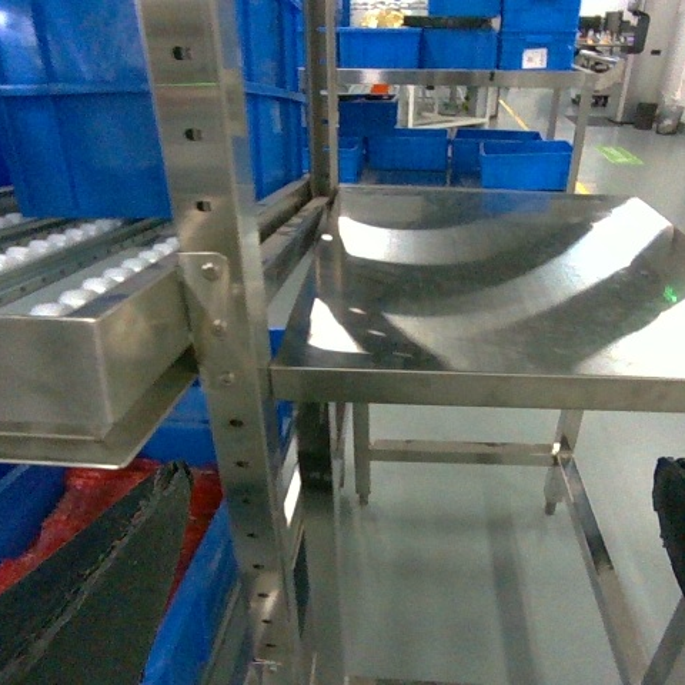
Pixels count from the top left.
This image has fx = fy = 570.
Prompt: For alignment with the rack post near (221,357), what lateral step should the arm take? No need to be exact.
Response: Looks like 0.13m left.

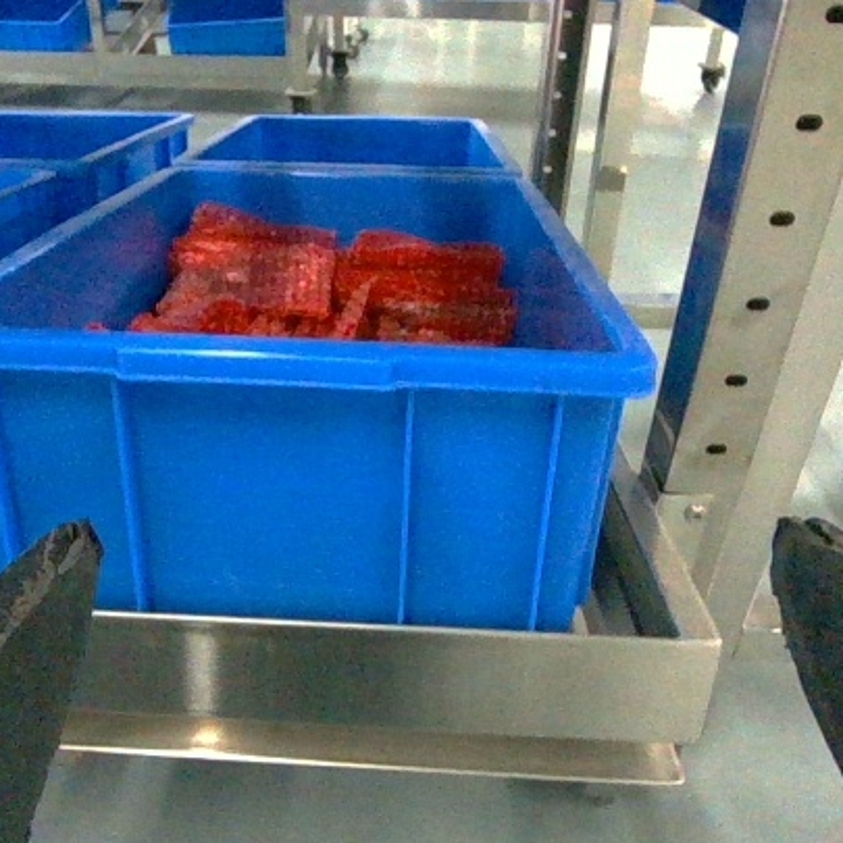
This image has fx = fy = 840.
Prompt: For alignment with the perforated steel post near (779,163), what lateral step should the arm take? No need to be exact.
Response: Looks like 0.20m right.

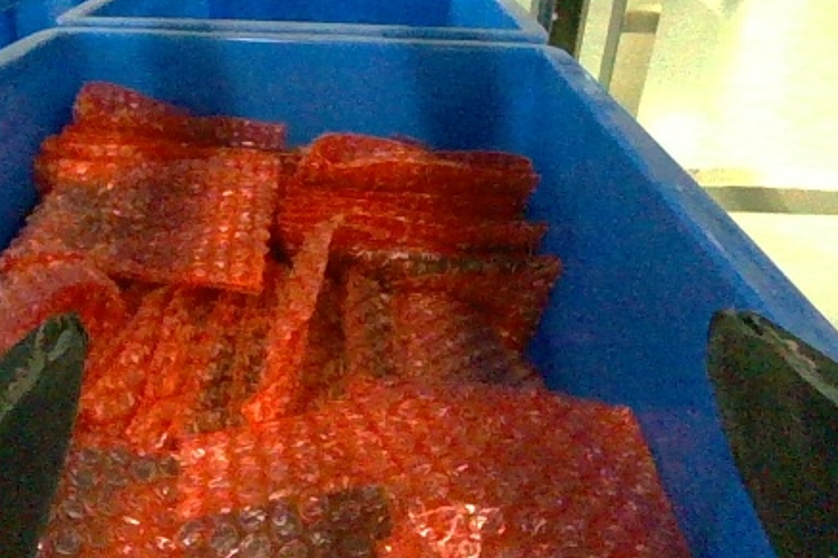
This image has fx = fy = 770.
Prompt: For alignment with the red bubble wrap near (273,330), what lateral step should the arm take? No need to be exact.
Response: Looks like 0.03m left.

